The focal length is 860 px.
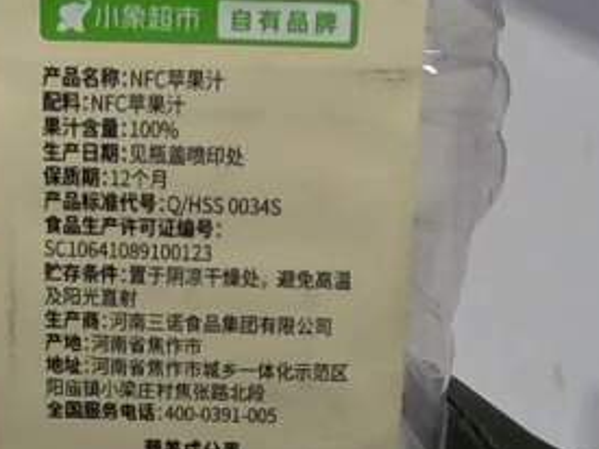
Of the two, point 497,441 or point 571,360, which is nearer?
point 497,441

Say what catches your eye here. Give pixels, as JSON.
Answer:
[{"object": "clear crinkled bottle", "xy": [208, 75]}]

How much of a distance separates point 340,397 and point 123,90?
0.137 ft

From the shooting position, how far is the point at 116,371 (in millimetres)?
94

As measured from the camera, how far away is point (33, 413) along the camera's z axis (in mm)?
95

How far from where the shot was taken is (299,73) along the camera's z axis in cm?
9.4

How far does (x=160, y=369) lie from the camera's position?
3.72 inches

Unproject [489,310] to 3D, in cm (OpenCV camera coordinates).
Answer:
(11.3, 5.2, 51.5)

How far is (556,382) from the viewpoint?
0.49 meters

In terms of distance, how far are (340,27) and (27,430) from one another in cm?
5.7

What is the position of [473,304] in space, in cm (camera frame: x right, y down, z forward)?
(10.4, 4.8, 51.7)

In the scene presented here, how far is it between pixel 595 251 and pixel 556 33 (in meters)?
0.16

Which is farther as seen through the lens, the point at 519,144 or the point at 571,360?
the point at 519,144

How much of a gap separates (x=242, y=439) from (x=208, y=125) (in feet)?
0.12

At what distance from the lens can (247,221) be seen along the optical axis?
9.5 centimetres

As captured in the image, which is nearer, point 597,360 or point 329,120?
point 329,120

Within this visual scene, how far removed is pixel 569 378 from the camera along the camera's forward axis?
49.7cm

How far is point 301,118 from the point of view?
9.5 cm
